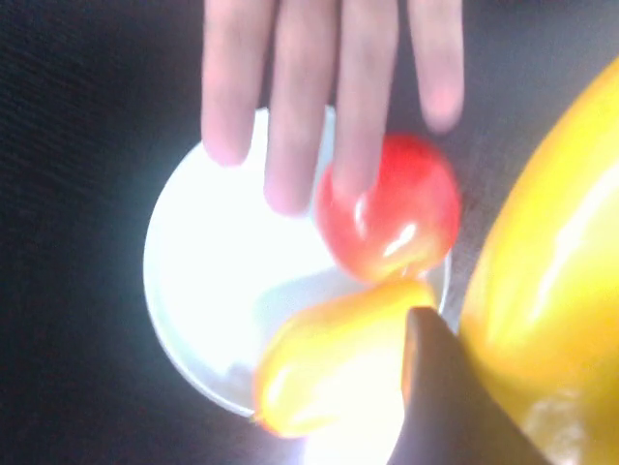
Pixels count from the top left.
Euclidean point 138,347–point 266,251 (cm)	9.3
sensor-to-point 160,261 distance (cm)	33.7
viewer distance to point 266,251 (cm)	35.0
